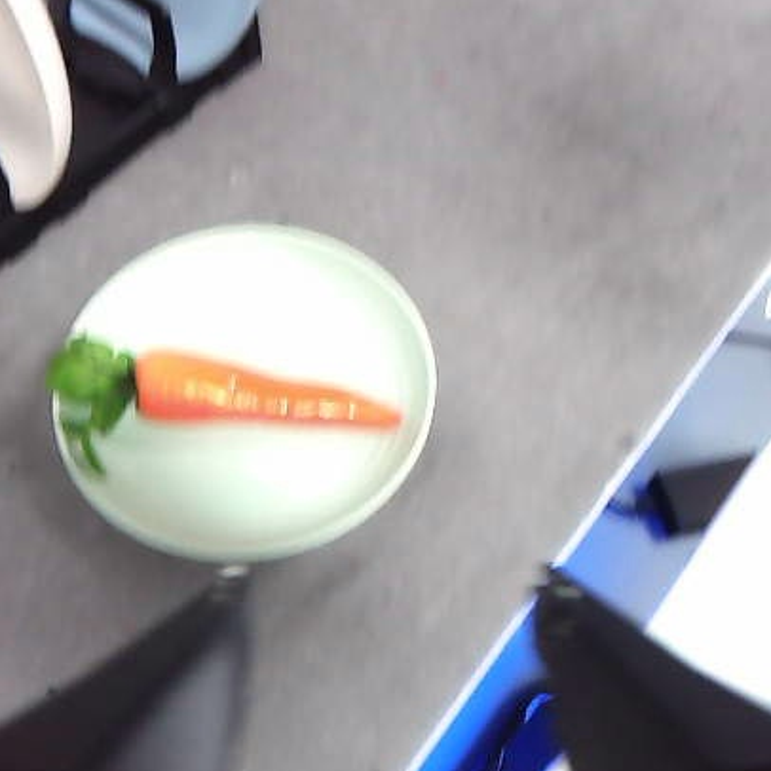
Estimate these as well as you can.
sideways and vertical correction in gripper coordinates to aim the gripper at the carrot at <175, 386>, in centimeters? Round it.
12 centimeters left; 7 centimeters down
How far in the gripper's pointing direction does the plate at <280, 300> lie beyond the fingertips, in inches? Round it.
15 inches
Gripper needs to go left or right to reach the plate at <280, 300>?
left
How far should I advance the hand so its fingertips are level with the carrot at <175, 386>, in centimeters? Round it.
32 centimeters
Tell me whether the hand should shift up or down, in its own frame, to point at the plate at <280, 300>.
down
